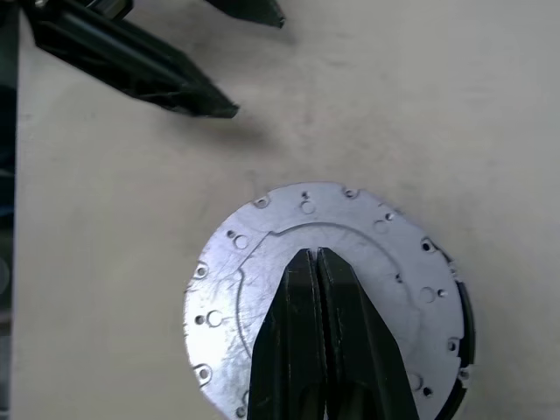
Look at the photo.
Prompt: Does point (380,274) lie farther from the camera than point (288,46)? (Y/N)
Response: N.

Prompt: Depth reading at point (469,330)? Answer in millimetres.
Response: 100 millimetres.

Prompt: From where this photo was taken, how far away is point (51,49)? Answer in millimetres.
Response: 126 millimetres.

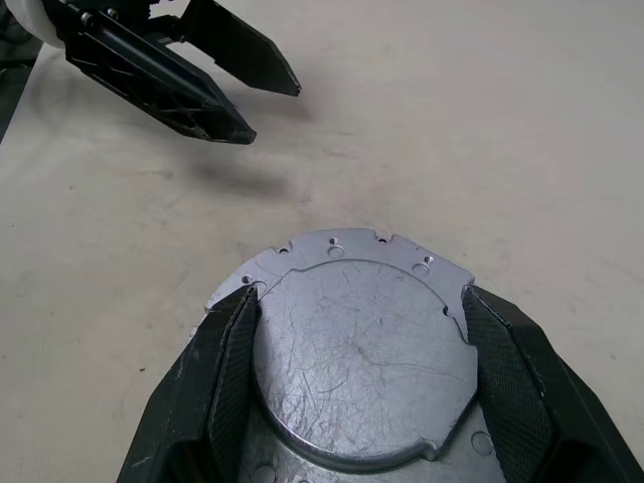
Prompt: Does point (204,106) lie farther from the camera than the lid located at (359,353)? (Y/N)
Response: Y.

Prompt: Depth reading at point (372,382)? Answer in millimetres.
Response: 88 millimetres.

Prompt: From where this photo was taken, how far away is point (438,387)? Answer in millimetres.
Response: 88 millimetres.

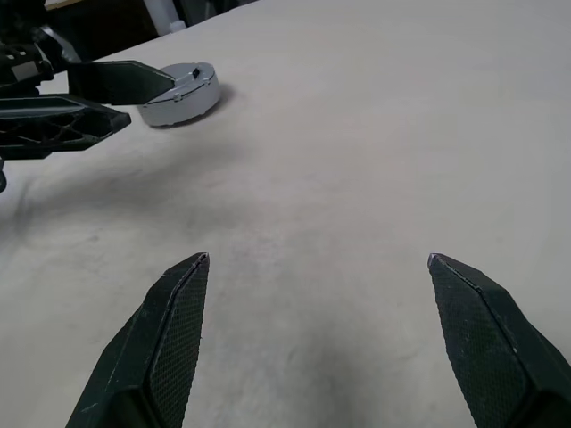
Prompt: Does point (299,242) lie farther from the camera than the round silver-grey puck located at (181,94)? (Y/N)
Response: N.

Prompt: Depth reading at point (264,309)? Answer in millimetres.
Response: 181 millimetres.

Prompt: From where this photo was taken, how far away is point (216,87)? Answer in millimetres.
Response: 361 millimetres.

